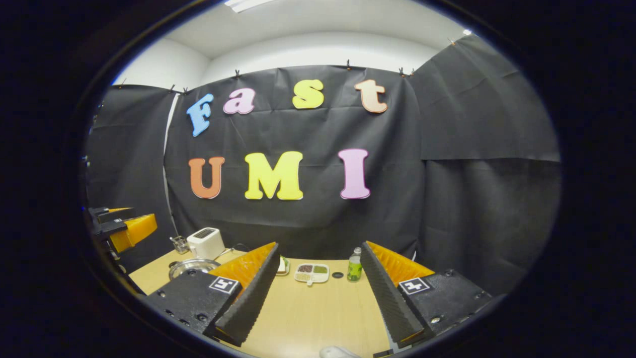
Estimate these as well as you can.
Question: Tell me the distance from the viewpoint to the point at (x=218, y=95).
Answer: approximately 88.0 centimeters

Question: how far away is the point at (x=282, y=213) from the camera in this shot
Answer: approximately 91.1 centimeters

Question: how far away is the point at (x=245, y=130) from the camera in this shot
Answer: approximately 93.2 centimeters

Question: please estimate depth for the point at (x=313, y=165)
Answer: approximately 91.7 centimeters

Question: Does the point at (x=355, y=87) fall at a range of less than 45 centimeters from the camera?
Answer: nope

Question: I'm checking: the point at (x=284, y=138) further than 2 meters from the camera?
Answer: nope

